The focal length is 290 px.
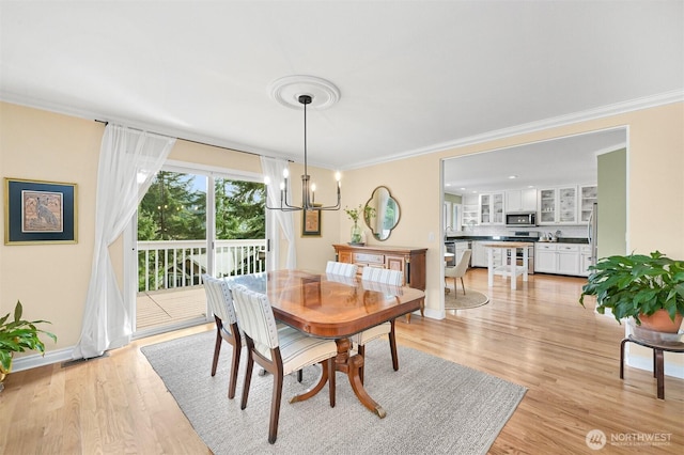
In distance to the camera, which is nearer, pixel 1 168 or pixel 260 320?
pixel 260 320

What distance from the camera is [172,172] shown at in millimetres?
3652

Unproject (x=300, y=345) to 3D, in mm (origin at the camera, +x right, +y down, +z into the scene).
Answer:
(-277, 796, 1954)

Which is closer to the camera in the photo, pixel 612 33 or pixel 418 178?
pixel 612 33

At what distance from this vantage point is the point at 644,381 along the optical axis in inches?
93.1

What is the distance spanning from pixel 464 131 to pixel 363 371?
2.86 metres

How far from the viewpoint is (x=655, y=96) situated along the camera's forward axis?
249 centimetres

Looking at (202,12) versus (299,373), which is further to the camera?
(299,373)

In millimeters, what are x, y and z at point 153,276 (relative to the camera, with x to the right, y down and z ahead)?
(-2820, 727, 4332)

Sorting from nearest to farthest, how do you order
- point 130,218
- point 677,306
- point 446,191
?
point 677,306, point 130,218, point 446,191

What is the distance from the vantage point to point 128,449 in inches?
66.3

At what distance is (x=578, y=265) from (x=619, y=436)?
6349mm

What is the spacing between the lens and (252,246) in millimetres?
4641

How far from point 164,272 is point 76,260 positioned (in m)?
1.59

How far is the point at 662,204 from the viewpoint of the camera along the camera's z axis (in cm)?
250

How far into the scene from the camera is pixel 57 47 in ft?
6.00

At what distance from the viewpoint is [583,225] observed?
718 cm

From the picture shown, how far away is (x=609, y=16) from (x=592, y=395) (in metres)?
2.52

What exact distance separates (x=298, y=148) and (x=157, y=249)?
8.42 ft

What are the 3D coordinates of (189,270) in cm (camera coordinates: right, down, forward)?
(-240, 68, 456)

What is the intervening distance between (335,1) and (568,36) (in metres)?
1.41

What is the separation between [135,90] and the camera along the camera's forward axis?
2.40 metres

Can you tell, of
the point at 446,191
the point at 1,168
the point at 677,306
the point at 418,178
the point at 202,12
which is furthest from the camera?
the point at 446,191
